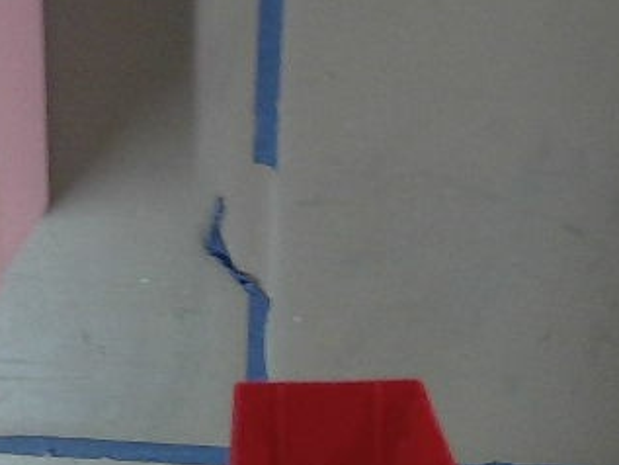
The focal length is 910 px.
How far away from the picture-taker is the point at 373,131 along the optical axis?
1.203 ft

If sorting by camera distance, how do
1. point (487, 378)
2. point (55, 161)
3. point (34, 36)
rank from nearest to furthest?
point (34, 36) < point (55, 161) < point (487, 378)

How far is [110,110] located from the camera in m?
0.360

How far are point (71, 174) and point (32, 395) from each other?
0.329 feet

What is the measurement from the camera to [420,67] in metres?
0.362

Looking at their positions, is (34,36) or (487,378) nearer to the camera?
(34,36)

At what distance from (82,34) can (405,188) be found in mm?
141

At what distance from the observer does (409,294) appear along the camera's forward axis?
0.382m

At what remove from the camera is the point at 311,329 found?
1.261 ft

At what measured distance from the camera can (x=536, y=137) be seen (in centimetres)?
36.9

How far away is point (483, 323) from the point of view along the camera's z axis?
1.266 feet

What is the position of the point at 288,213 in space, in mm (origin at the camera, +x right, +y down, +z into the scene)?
(-9, -8, 373)

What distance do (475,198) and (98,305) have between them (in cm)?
16.3

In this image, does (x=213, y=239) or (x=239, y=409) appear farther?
(x=213, y=239)

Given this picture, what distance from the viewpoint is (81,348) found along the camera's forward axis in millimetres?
384

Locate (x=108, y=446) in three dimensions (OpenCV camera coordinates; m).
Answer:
(-0.089, 0.095, 0.394)

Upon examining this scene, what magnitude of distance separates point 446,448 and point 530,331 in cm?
26.5

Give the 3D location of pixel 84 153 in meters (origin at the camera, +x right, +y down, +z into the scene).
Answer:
(-0.090, -0.032, 0.363)

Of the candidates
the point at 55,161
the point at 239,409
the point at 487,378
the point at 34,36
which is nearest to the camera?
the point at 239,409

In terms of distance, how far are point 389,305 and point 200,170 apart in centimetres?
9.7

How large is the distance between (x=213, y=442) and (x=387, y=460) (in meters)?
0.258

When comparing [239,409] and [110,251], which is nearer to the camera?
[239,409]

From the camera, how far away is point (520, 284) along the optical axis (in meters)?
0.382
